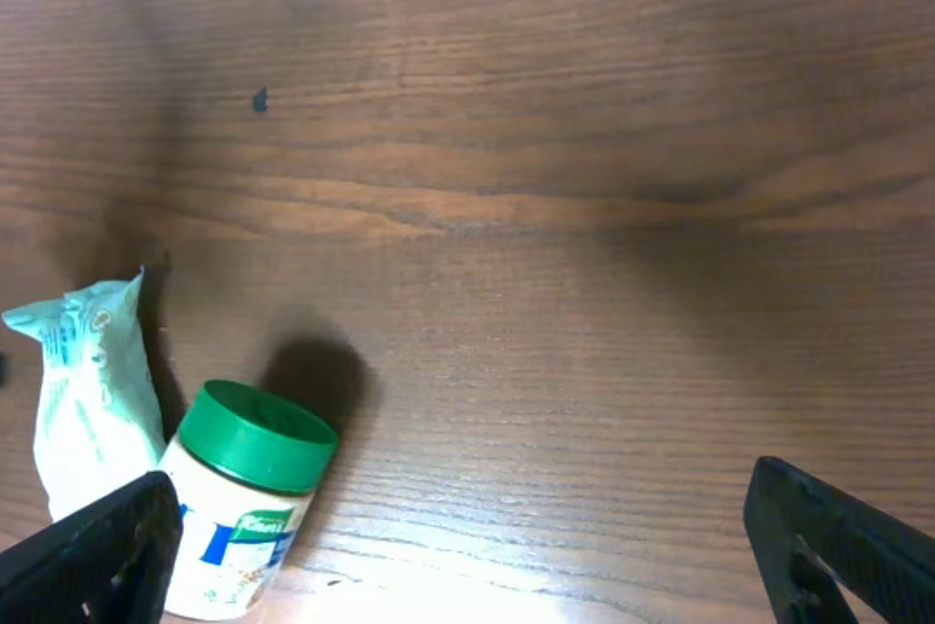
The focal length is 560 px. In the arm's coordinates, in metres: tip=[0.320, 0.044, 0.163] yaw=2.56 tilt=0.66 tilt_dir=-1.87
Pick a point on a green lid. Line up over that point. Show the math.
Green lid: at (262, 441)
Going straight down, the gripper lands at: (532, 459)
Gap right in the picture ~ -0.103 m
Gap up in the picture ~ 0.008 m
Picture right, in the arm's axes = (cos(yaw), sin(yaw)) = (cos(2.56), sin(2.56)) = (-0.836, 0.549)
Picture up, in the arm's axes = (-sin(yaw), cos(yaw)) = (-0.549, -0.836)
Move = gap right * picture right + gap up * picture up = -0.103 * (-0.836, 0.549) + 0.008 * (-0.549, -0.836) = (0.082, -0.063) m
Goal = tip + move = (0.320, 0.044) + (0.082, -0.063) = (0.402, -0.019) m
Distance to move = sqrt(0.082**2 + (-0.063)**2) = 0.103 m
Lined up before moving (within 0.02 m)? 0.103 >= 0.02, so no
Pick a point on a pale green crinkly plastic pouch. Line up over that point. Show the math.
Pale green crinkly plastic pouch: at (97, 434)
Going straight down, the gripper lands at: (532, 459)
Gap right in the picture ~ -0.216 m
Gap up in the picture ~ 0.009 m
Picture right, in the arm's axes = (cos(yaw), sin(yaw)) = (cos(2.56), sin(2.56)) = (-0.836, 0.549)
Picture up, in the arm's axes = (-sin(yaw), cos(yaw)) = (-0.549, -0.836)
Move = gap right * picture right + gap up * picture up = -0.216 * (-0.836, 0.549) + 0.009 * (-0.549, -0.836) = (0.176, -0.126) m
Goal = tip + move = (0.320, 0.044) + (0.176, -0.126) = (0.496, -0.082) m
Distance to move = sqrt(0.176**2 + (-0.126)**2) = 0.216 m
Lined up before moving (within 0.02 m)? 0.216 >= 0.02, so no
